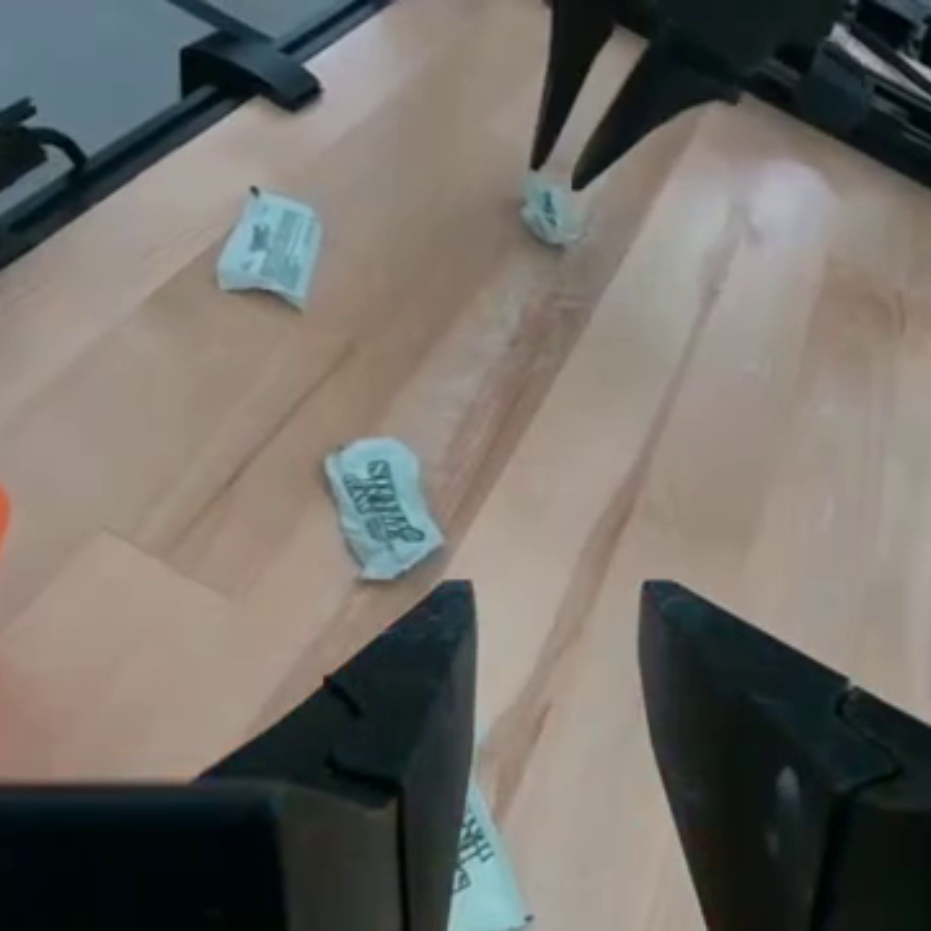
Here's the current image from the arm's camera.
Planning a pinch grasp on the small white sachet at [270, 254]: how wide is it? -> 1.3 inches
